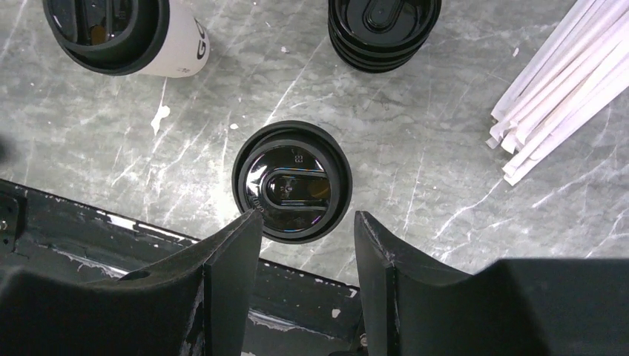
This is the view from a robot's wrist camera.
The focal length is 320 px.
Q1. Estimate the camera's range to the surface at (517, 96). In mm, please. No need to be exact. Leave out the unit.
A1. 313

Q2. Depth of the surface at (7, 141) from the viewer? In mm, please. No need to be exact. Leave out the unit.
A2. 368

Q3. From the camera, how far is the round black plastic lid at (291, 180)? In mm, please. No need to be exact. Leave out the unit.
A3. 220

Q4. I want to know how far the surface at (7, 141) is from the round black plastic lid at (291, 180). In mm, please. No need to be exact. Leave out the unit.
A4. 375

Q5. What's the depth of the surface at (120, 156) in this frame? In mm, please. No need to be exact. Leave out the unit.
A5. 360

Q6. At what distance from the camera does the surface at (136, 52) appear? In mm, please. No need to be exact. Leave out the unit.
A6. 228

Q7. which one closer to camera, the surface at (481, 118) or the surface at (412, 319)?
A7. surface at (412, 319)

